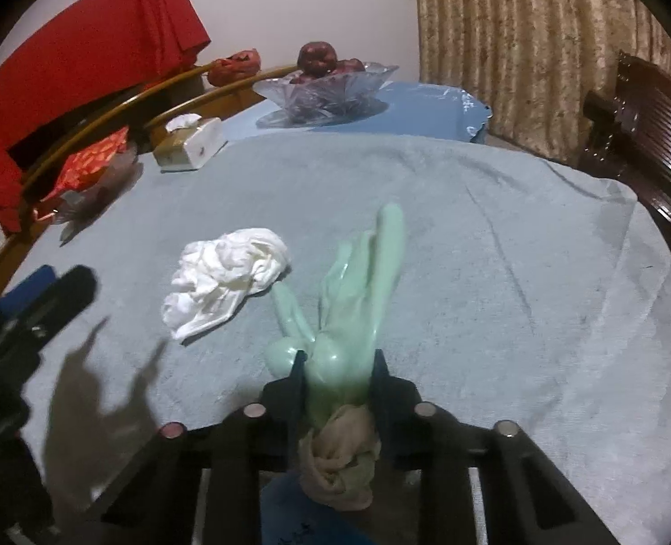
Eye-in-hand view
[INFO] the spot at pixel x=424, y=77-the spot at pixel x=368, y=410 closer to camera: The spot at pixel x=368, y=410
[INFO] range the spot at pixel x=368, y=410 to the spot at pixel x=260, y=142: 39.4 centimetres
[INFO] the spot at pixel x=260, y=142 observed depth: 37.4 centimetres
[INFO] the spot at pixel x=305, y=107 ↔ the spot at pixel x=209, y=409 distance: 45.2 centimetres
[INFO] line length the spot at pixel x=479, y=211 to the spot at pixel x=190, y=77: 119.2 centimetres
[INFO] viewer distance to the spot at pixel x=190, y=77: 80.4 centimetres
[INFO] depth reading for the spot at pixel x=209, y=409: 12.7 centimetres
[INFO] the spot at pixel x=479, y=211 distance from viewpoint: 19.9 centimetres
